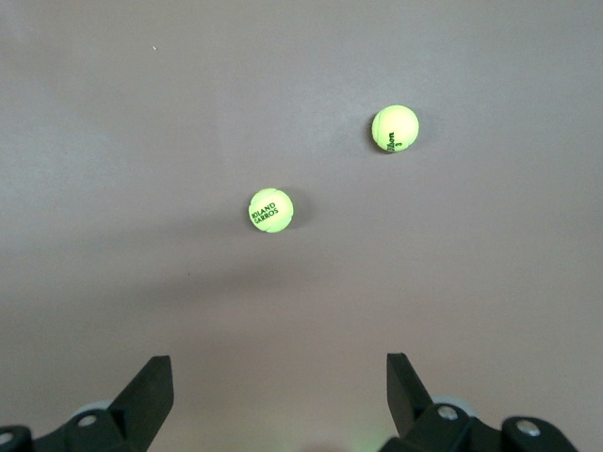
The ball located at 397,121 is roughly 66 millimetres across.
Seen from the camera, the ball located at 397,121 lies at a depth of 521 millimetres.
